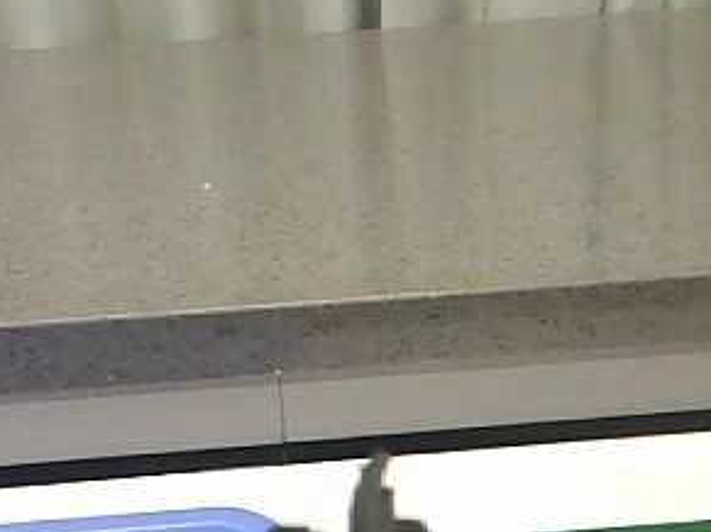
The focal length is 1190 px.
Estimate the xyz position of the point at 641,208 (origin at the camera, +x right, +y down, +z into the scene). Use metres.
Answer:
(0.164, -0.033, 0.694)

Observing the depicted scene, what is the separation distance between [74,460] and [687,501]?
31.6 centimetres

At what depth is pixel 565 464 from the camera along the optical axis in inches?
24.59

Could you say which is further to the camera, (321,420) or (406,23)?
(406,23)

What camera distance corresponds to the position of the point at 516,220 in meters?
0.690

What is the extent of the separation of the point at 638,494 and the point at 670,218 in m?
0.168

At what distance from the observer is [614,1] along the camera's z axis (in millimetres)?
1196

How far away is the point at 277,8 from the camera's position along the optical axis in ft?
3.886

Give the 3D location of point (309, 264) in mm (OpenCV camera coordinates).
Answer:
(-25, -1, 645)

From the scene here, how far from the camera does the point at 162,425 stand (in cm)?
62.6

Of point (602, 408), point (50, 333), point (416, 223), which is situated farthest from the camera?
point (416, 223)

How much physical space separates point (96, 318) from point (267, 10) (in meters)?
0.655

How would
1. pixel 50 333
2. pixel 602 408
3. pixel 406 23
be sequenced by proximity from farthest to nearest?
pixel 406 23 > pixel 602 408 > pixel 50 333

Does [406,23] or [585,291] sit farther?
[406,23]

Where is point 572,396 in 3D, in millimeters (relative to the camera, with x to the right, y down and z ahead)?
(115, 69, 634)

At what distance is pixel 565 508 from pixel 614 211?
0.622 feet

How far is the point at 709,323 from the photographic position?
615mm

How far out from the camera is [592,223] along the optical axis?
2.227 ft

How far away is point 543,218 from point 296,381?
18.0cm

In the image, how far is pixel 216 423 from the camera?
628mm

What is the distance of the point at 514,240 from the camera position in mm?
663

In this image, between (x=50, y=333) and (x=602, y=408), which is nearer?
(x=50, y=333)

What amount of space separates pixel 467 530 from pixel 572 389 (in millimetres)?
104
